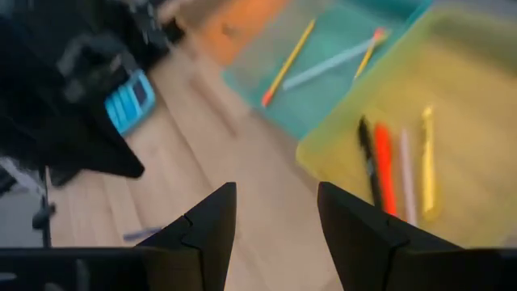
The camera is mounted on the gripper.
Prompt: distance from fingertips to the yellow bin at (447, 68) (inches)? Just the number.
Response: 14.0

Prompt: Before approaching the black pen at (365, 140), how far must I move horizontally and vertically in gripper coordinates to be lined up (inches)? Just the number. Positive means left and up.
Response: (-5.0, -2.2)

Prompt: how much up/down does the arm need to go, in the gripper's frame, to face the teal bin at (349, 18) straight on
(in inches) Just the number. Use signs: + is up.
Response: 4.1

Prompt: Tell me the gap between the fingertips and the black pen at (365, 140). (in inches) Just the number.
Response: 10.4

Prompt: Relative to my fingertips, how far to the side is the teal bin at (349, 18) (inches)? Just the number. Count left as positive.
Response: -5.7

